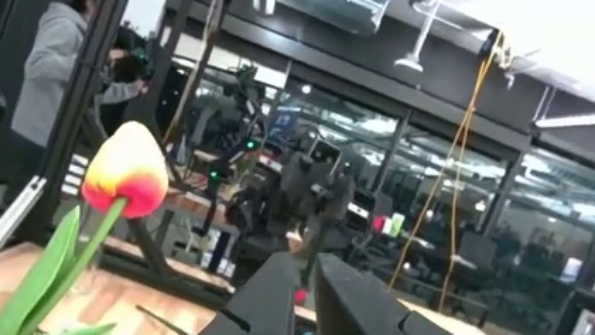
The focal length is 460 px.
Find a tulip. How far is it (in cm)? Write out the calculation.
Location: (125, 170)
Edge pixels: (97, 151), (164, 198)
Span in the image = √((164 - 97)² + (198 - 151)²) = 82 px
True span ≈ 3.2 cm
Distance = focal length × true span / span in the image = 460 × 3.2 / 82 = 18.0 cm
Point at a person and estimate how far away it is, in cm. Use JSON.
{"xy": [54, 53], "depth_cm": 188.5}
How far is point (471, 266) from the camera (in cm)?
469.6
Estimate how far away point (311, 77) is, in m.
4.887
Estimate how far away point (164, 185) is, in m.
0.191
